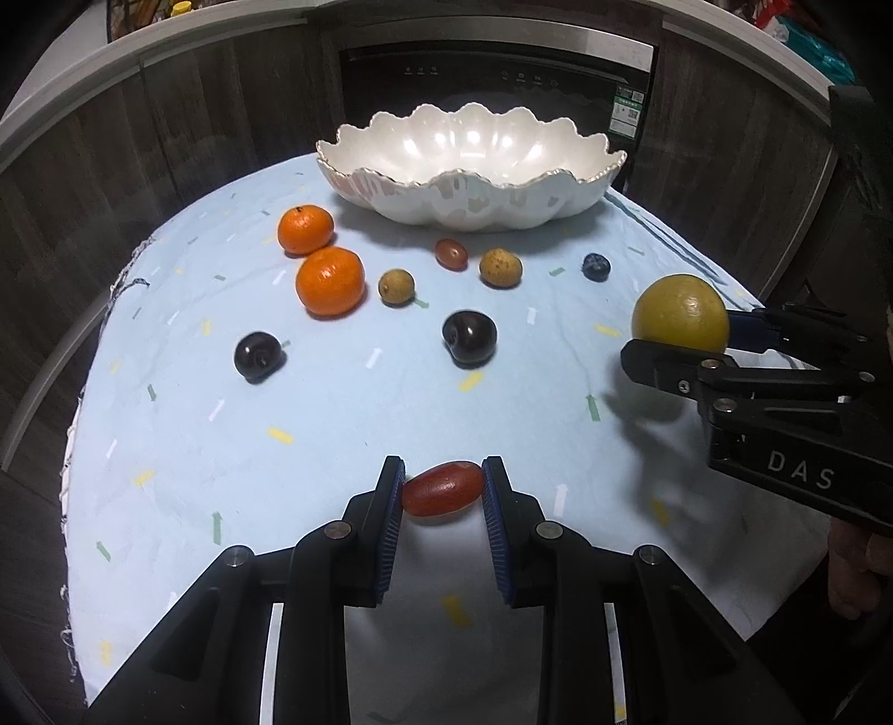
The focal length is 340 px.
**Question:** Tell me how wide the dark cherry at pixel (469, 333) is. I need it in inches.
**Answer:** Around 1.1 inches, I'd say.

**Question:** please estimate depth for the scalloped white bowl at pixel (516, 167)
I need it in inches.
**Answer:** It's about 13.0 inches away.

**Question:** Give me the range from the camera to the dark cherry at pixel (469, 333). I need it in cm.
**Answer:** Looks like 16.7 centimetres.

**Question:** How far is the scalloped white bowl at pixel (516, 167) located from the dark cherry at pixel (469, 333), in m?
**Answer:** Looks like 0.285 metres.

